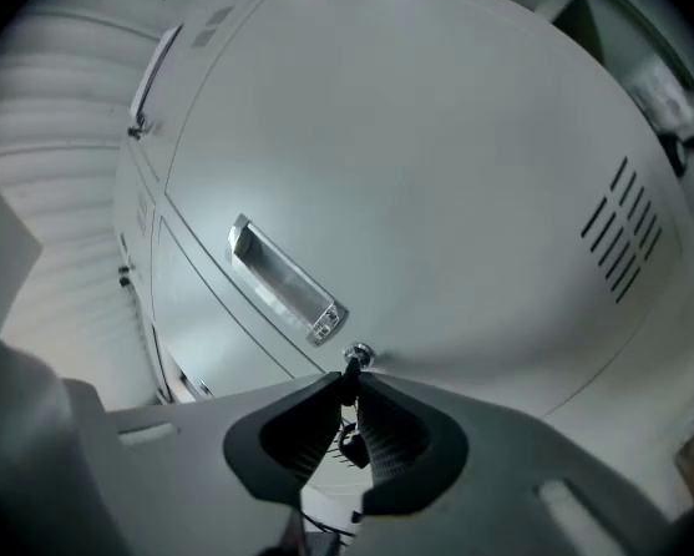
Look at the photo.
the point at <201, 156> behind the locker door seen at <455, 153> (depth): 53 millimeters
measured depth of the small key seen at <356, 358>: 112 millimeters
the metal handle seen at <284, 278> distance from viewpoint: 123 millimeters
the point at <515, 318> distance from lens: 81 millimeters
